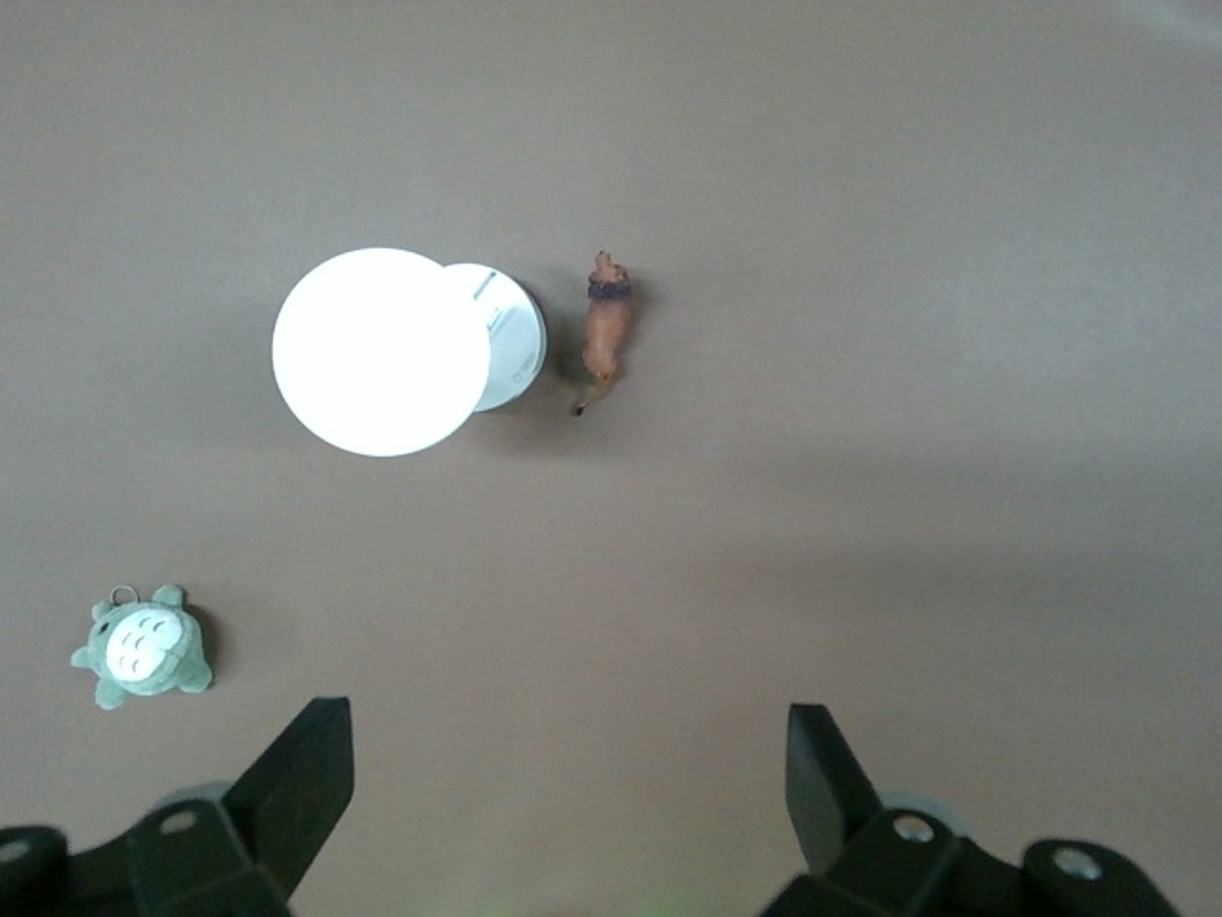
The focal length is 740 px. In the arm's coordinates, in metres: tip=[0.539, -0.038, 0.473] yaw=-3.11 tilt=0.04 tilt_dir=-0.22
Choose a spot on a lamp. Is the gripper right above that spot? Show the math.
Lamp: at (392, 342)
Where the gripper would land: (625, 495)
Offset right in the image ≈ -0.119 m
Offset up in the image ≈ 0.113 m
Image right, in the arm's axes = (cos(yaw), sin(yaw)) = (cos(-3.11), sin(-3.11)) = (-1.000, -0.032)
Image up, in the arm's axes = (-sin(yaw), cos(yaw)) = (0.032, -1.000)
Move = offset right · image right + offset up · image up = -0.119 · (-1.000, -0.032) + 0.113 · (0.032, -1.000) = (0.123, -0.109) m
Goal = tip + move = (0.539, -0.038) + (0.123, -0.109) = (0.662, -0.147) m
Distance to move = √(0.123² + (-0.109)²) = 0.164 m
Lined up (within 0.02 m)? 0.164 ≥ 0.02, so no
